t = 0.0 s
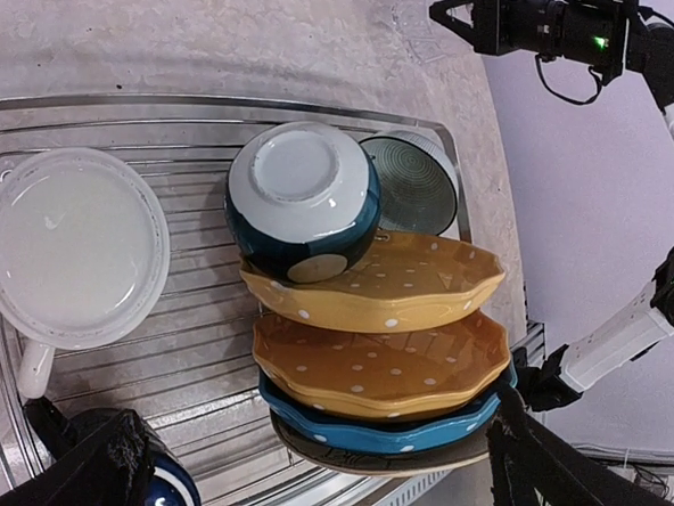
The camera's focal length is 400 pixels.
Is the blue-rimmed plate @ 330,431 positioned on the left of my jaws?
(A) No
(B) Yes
A
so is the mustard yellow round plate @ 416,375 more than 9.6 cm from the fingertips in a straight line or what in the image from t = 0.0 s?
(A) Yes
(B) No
A
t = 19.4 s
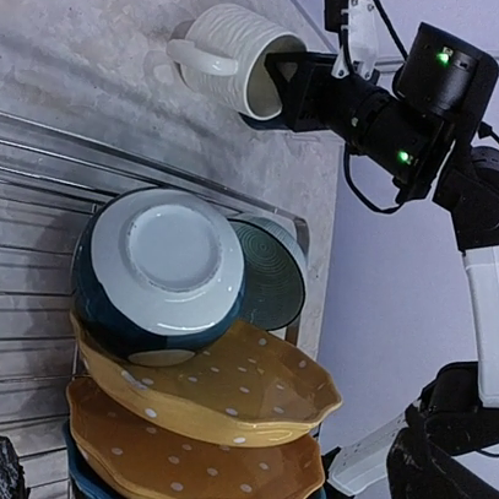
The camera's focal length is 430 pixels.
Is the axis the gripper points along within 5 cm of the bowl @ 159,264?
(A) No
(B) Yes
B
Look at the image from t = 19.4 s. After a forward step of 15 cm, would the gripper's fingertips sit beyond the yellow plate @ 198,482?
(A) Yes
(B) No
A
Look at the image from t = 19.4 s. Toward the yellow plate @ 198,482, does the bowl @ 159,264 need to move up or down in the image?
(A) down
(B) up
A
